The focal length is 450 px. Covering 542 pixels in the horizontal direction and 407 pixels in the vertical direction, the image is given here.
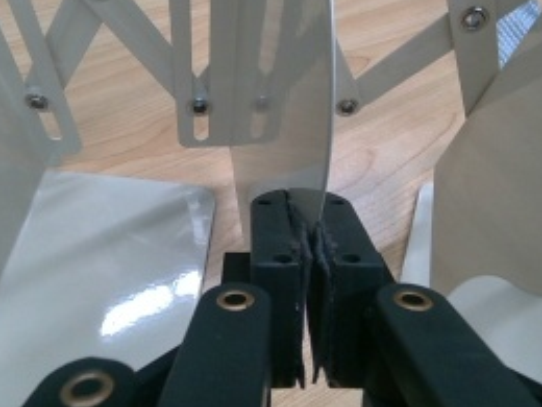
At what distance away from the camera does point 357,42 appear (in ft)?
0.978

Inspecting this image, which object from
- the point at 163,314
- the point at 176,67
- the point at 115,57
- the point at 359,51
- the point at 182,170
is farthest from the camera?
the point at 359,51

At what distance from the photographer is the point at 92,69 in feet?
0.845

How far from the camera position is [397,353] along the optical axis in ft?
0.204

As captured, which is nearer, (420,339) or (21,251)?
(420,339)

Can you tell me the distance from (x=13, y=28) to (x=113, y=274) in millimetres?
180

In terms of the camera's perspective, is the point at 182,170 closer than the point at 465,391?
No

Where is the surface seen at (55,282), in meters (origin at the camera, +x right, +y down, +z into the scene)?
(-0.092, 0.034, 0.189)

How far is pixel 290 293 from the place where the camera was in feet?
0.261

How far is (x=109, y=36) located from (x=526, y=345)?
0.277 meters

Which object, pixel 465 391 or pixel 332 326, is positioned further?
pixel 332 326

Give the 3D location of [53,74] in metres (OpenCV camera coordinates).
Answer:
(-0.081, -0.048, 0.163)

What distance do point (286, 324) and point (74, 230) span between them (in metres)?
0.154

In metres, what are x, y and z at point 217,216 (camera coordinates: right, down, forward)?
(-0.026, 0.006, 0.216)

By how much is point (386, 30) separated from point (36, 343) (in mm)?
277

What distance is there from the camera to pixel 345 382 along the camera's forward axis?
0.083 meters

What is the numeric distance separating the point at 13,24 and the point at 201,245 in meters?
0.192

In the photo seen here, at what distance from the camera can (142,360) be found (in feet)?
0.580

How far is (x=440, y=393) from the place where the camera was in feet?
0.171

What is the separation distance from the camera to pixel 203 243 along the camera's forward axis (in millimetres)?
207

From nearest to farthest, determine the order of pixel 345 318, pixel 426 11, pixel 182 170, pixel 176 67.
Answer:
pixel 345 318 < pixel 176 67 < pixel 182 170 < pixel 426 11

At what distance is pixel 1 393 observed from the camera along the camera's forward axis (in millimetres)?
164
